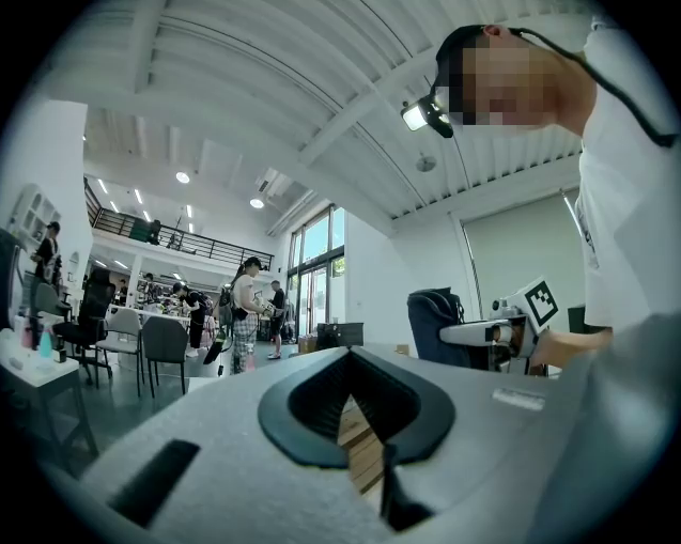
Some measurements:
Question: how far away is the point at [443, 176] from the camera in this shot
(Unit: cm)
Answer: 176.7 cm

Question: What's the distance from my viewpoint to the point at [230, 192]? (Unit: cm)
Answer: 608.0 cm

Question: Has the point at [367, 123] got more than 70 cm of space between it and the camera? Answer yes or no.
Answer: yes

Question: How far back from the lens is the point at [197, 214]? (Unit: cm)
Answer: 519.0 cm

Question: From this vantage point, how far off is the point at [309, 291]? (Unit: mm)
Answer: 5017 mm

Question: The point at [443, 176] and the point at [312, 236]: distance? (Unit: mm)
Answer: 4627 mm

